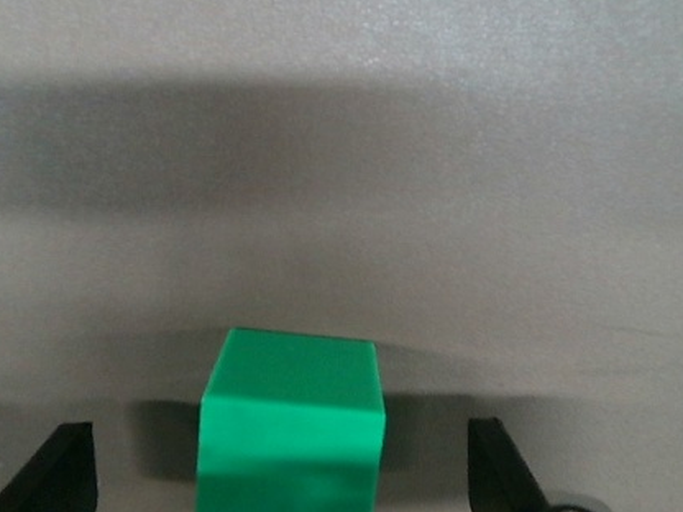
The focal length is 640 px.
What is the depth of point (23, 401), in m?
0.153
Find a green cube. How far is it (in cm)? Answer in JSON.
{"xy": [293, 416], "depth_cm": 12.1}
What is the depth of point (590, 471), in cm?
15.5
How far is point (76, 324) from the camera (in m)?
0.149
